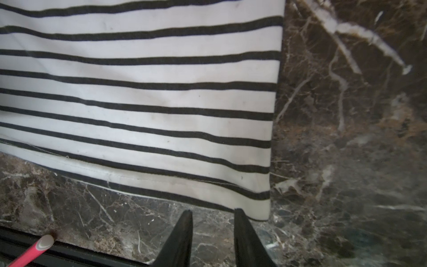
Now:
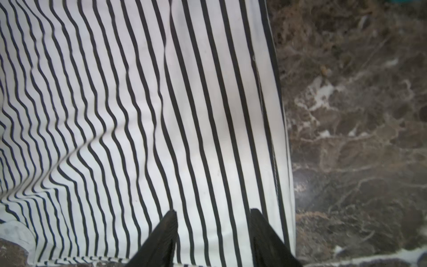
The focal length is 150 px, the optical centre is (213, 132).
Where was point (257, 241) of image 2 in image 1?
on the gripper
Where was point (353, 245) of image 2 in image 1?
out of view
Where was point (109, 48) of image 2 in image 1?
out of view
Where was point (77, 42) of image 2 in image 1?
out of view
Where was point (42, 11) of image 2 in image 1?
out of view
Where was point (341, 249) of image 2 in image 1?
out of view
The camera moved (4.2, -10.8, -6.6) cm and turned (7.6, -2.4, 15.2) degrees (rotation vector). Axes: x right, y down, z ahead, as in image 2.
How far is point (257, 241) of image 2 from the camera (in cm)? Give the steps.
Match in image 1: it moves with the camera, so can't triangulate
Depth ≈ 7.8 cm
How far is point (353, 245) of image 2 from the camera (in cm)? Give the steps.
Match in image 1: out of view, so can't triangulate
Depth ≈ 14.8 cm
